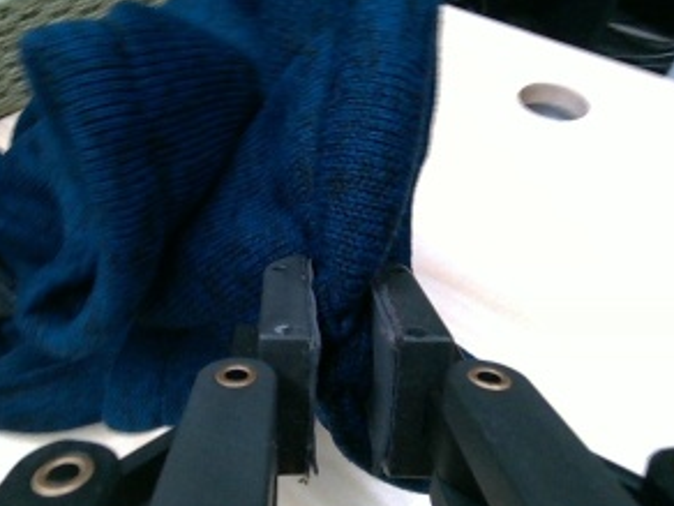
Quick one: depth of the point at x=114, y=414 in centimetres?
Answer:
18.5
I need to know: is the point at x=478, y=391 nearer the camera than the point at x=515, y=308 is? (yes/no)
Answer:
yes
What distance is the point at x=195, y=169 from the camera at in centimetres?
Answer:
12.5
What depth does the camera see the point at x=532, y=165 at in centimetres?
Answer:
33.7
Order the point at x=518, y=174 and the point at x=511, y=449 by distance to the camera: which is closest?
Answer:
point at x=511, y=449
